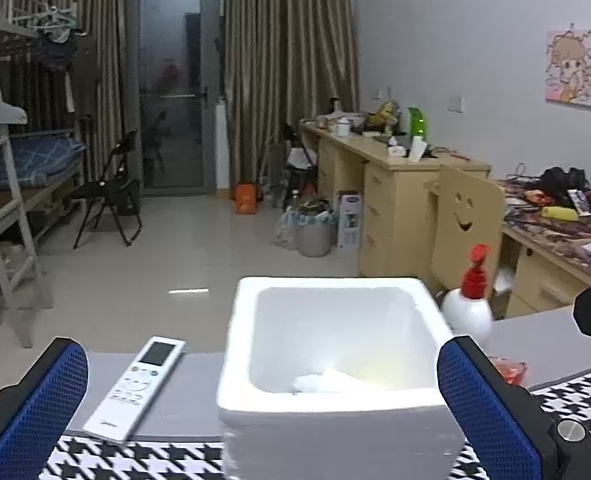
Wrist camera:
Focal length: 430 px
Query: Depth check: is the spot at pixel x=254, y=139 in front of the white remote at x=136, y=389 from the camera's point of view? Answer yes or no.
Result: No.
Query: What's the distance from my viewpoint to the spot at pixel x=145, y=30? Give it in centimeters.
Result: 338.3 centimeters.
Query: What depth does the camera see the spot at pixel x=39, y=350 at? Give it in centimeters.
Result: 161.6 centimeters.
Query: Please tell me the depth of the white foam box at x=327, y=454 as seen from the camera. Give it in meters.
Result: 0.257 meters.
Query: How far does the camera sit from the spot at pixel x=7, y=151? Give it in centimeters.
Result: 162.9 centimeters.
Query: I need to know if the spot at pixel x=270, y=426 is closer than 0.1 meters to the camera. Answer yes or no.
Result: No.
